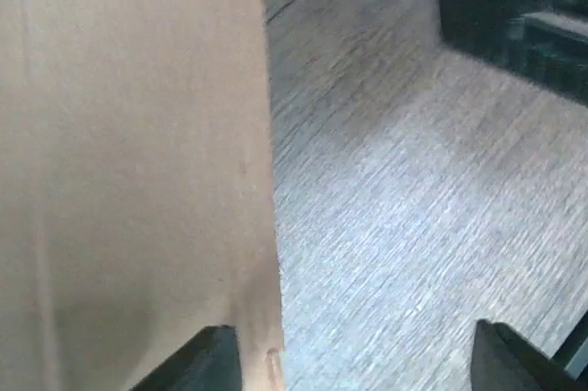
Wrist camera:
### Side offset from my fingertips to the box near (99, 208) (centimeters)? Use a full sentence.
The left/right gap between the gripper fingers and the box measures 5.3 cm to the left.

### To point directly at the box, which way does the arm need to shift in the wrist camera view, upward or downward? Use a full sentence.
To point straight at the box, the robot's hand shifts in its camera picture up.

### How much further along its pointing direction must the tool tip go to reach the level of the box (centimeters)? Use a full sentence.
The remaining forward travel before the fingers are even with the box is 2.1 cm.

